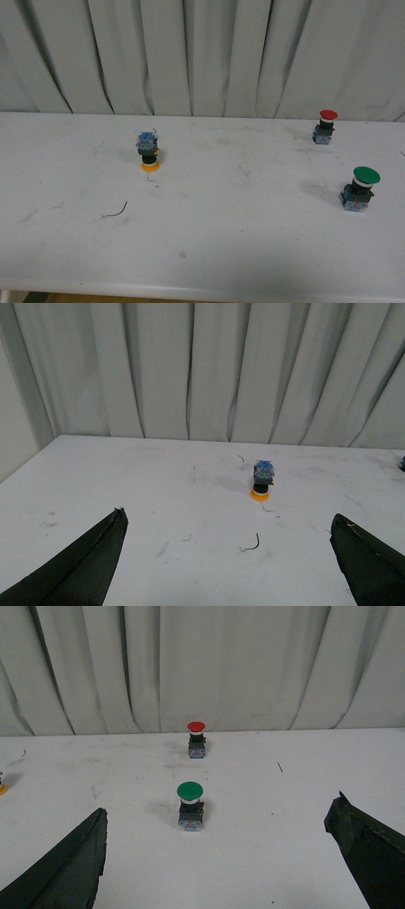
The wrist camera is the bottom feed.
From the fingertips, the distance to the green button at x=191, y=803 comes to 29.4 centimetres.
